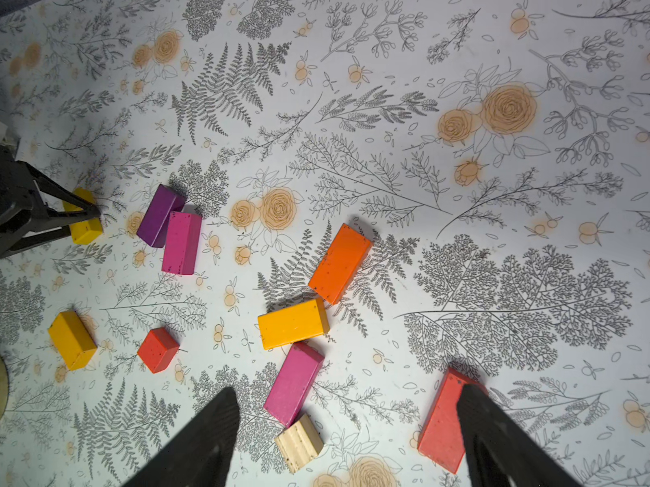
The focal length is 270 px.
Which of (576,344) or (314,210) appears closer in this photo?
(576,344)

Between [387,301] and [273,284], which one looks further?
[273,284]

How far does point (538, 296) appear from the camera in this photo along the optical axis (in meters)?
0.190

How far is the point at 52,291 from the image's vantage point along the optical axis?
0.382m

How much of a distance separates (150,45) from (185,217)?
0.748ft

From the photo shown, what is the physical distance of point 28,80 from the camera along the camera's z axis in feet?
1.460

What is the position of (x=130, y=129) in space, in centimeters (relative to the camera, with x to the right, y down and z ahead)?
(-23.9, -13.2, 36.0)

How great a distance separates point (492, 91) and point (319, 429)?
306 mm

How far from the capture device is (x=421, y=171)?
22.9 centimetres

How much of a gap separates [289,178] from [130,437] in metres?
0.314

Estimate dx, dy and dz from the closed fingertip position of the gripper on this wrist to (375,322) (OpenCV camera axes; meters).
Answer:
(0.036, 0.012, 0.137)

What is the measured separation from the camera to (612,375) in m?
0.171

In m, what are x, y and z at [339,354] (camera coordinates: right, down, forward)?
(0.014, 0.091, 0.240)

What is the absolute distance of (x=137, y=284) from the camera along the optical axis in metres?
0.332

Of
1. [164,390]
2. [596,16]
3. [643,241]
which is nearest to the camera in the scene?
[643,241]

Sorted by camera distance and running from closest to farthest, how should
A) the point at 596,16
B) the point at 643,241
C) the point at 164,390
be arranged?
the point at 643,241, the point at 596,16, the point at 164,390

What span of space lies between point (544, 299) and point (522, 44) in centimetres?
19.1

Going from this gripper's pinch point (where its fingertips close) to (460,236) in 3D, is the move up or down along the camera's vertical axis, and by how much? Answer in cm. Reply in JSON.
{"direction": "up", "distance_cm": 5.7}

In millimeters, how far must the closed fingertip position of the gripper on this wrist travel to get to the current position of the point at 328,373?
158

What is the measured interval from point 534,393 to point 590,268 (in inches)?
3.66

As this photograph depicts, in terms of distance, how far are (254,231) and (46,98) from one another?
1.318ft

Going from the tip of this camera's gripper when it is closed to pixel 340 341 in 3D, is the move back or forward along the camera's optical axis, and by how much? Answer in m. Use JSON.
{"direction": "forward", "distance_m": 0.146}

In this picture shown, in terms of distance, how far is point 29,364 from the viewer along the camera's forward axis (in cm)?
38.3

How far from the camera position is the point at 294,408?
0.768 feet

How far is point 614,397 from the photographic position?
0.169 meters

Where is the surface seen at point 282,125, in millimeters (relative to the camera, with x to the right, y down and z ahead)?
(-42, -112, 283)
